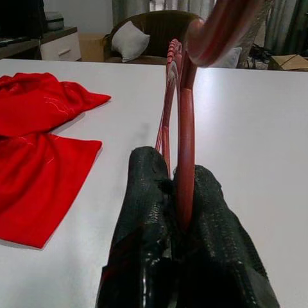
- Tell me the distance from the camera to the red bar seen at (185, 161). [millimeters] Write numbers in words.
- Sixty-eight millimetres.
- If you measured from the camera, how much farther would point (38, 103) be than point (191, 92) in millimeters? Write numbers in words.
- Two hundred eighty millimetres.
- Point (127, 120) closer than point (108, 93)?
- Yes.
- Order point (128, 121) and point (296, 259) by distance to the camera: which is closest?
- Point (296, 259).
- Need depth of point (107, 120) from the camera. [millimeters] Write numbers in words.
- Three hundred eighty-six millimetres.
